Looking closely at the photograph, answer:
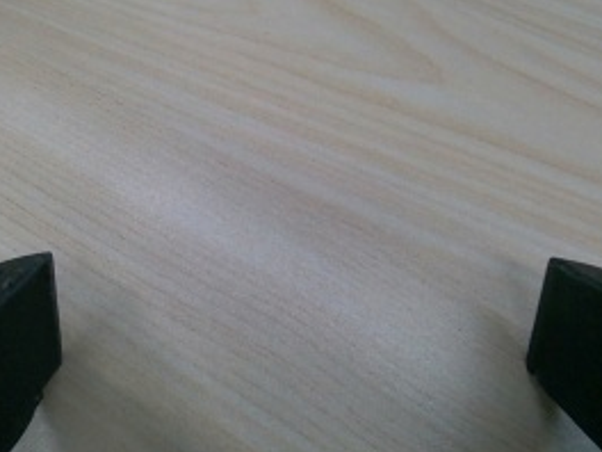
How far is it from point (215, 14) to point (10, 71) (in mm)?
59

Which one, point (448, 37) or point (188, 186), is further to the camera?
point (448, 37)

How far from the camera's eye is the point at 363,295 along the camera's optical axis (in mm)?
107

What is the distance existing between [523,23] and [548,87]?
2.4 cm

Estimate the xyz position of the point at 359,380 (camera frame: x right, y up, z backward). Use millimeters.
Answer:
(11, -30, -99)

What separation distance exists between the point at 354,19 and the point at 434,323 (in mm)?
89

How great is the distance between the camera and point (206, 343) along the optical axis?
0.099 metres

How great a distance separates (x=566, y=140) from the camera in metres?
0.132

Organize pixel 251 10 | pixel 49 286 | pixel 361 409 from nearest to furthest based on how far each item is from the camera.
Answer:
pixel 49 286, pixel 361 409, pixel 251 10

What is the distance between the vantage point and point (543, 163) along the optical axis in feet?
0.419

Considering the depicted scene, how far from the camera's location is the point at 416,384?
0.100 metres

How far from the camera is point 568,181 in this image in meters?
0.126

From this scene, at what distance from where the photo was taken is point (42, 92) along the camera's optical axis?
123 mm

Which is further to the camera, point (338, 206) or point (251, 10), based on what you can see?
point (251, 10)

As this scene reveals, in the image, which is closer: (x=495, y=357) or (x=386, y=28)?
(x=495, y=357)

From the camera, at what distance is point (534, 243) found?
117mm

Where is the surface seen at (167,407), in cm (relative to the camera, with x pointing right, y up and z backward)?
(-2.6, -3.5, -9.2)

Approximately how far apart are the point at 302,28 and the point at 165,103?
0.046 m

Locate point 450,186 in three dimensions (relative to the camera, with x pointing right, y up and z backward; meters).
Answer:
(0.035, 0.009, -0.122)

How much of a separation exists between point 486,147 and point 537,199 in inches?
0.68

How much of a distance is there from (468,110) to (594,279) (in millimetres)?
67

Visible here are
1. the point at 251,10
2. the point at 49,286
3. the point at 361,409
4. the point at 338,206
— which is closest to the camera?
the point at 49,286

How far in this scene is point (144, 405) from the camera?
92 mm
